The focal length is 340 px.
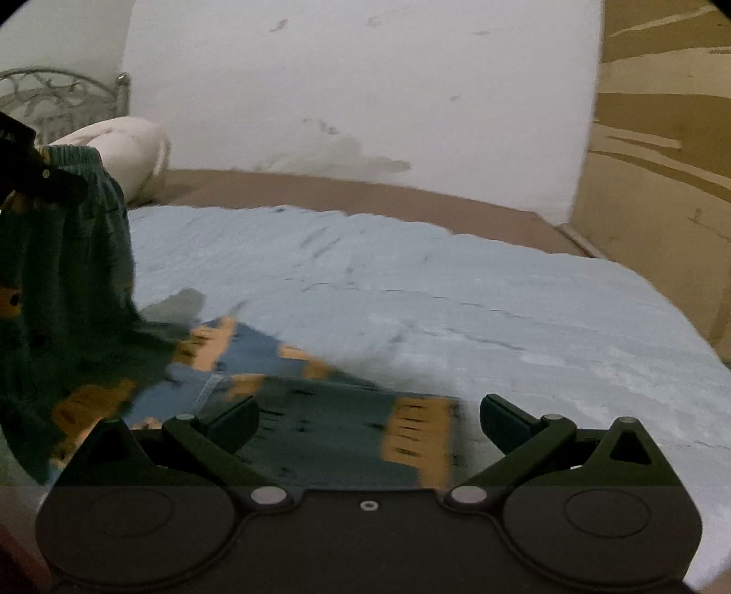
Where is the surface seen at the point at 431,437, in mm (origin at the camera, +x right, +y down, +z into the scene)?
(38, 76, 202)

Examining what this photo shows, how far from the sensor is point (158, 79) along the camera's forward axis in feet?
3.819

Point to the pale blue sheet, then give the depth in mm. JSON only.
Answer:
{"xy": [457, 293], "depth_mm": 415}

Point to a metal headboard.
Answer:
(60, 96)

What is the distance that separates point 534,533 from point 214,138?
5.668ft

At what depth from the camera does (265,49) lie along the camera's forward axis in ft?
3.583

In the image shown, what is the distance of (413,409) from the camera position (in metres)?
0.219

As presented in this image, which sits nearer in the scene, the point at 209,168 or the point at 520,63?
the point at 520,63

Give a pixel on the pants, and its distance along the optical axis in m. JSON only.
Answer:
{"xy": [320, 425], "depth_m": 0.205}

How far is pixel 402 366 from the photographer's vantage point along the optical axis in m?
0.287

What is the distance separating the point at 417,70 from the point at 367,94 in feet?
0.755

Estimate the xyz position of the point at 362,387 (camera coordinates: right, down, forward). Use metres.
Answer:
(-0.005, 0.051, 0.240)

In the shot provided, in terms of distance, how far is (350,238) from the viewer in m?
0.537

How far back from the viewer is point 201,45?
107.6 centimetres

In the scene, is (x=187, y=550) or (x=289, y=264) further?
(x=289, y=264)

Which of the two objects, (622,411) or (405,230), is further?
(405,230)

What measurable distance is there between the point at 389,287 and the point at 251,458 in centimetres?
27.8

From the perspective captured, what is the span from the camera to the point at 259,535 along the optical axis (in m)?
0.043

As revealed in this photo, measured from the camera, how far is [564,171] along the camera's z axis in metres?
1.198

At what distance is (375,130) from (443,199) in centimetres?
41.2
